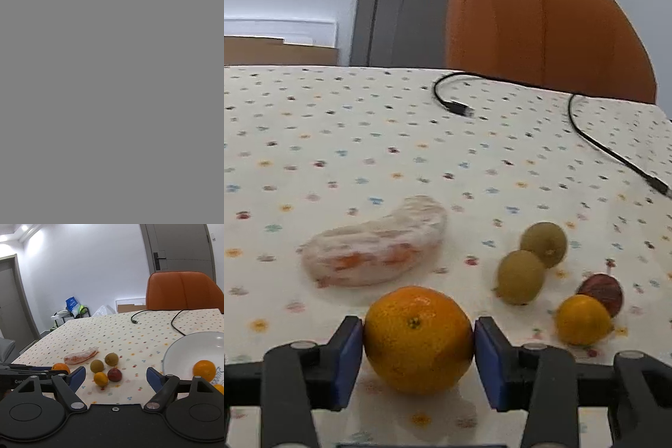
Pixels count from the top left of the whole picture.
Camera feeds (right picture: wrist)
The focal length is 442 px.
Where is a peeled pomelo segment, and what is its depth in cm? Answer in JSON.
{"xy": [376, 248], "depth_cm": 20.4}
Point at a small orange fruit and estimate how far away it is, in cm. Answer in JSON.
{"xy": [583, 320], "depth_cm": 19.1}
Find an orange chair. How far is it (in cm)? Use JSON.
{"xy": [544, 27], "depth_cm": 66.6}
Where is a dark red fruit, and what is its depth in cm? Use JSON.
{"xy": [602, 292], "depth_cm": 20.9}
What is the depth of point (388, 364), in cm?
14.2
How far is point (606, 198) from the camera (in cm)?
32.2
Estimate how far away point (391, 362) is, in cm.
14.1
